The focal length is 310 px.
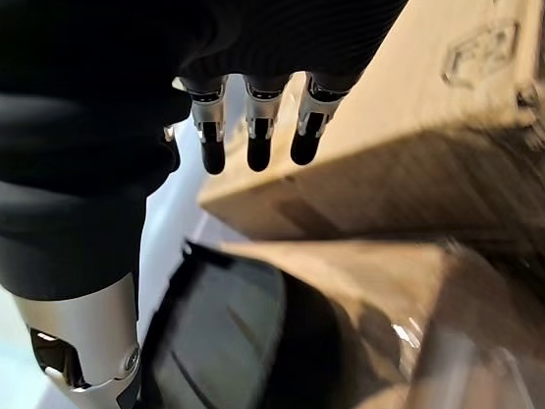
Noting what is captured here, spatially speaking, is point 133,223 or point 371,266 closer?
point 133,223

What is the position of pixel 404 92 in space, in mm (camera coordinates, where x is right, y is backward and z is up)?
(53, -135, 45)

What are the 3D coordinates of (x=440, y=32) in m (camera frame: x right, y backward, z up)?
(0.067, -0.136, 0.069)

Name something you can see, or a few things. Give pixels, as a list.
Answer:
- cardboard box (415,119)

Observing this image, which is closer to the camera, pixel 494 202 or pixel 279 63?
pixel 279 63

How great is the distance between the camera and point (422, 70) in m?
0.13

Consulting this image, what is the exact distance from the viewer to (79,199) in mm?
49

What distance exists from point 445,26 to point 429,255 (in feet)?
0.30

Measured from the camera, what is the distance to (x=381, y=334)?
126 millimetres

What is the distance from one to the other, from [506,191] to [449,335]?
5.6cm

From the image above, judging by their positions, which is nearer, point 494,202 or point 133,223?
point 133,223

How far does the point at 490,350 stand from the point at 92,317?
5.34 inches

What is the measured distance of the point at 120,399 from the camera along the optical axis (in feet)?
0.26

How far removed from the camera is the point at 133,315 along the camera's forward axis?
0.07 m

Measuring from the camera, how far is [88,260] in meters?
0.06

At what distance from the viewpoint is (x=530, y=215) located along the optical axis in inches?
4.85

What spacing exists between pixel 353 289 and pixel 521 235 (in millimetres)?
68

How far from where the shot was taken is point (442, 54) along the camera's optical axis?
0.425 ft
